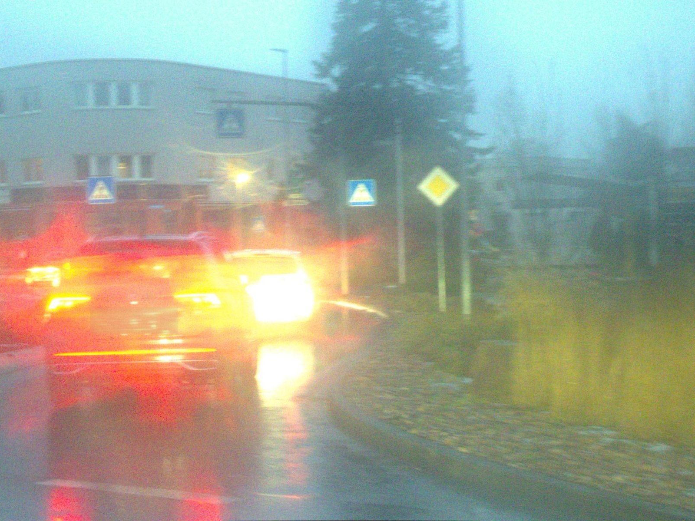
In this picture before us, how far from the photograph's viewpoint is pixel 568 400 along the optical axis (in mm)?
11174

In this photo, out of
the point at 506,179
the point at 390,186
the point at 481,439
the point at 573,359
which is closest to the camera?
the point at 481,439

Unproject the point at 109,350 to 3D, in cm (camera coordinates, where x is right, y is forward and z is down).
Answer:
(-212, 1321, 79)

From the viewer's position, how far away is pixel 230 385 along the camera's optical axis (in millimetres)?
13258

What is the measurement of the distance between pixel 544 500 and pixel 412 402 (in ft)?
15.0

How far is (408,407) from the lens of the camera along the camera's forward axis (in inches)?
494

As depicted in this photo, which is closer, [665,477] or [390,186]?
[665,477]

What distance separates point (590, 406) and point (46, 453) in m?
4.85

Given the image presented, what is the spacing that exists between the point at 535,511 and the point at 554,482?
28 cm

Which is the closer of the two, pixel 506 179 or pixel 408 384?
pixel 408 384

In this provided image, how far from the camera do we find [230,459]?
13.1 meters

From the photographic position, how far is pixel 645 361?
1208 cm

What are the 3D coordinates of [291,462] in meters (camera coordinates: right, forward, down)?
(-0.91, 24.18, 3.26)

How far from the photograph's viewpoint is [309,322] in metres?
24.3

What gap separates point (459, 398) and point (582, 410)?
158cm

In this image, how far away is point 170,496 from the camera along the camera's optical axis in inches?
518

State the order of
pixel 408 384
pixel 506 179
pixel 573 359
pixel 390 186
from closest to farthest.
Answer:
1. pixel 573 359
2. pixel 408 384
3. pixel 506 179
4. pixel 390 186

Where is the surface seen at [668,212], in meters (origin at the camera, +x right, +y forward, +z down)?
(5.40, 25.06, -0.80)

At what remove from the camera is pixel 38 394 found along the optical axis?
1309 cm

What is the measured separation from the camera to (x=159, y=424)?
1313 centimetres

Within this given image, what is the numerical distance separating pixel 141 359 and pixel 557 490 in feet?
18.1

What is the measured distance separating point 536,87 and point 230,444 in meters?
16.9

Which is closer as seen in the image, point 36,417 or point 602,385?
point 602,385
